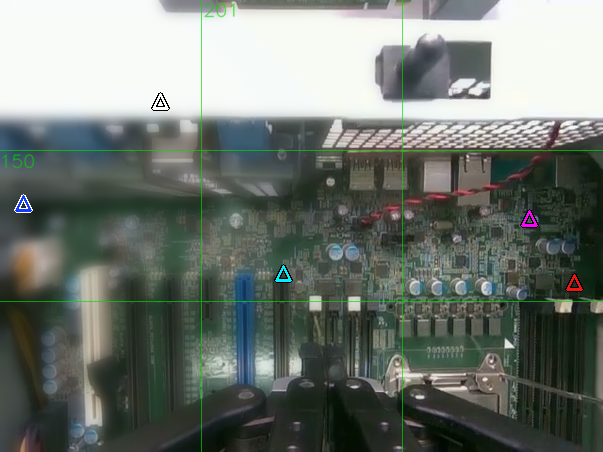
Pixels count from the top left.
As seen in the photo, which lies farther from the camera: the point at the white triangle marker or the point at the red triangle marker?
the point at the red triangle marker
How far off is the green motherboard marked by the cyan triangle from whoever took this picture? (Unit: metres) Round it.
0.21 m
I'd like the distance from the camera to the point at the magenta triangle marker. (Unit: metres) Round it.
0.21 m
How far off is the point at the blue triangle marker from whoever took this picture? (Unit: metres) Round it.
0.20 m
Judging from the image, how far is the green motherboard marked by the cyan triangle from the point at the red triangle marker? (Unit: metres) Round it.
0.17 m
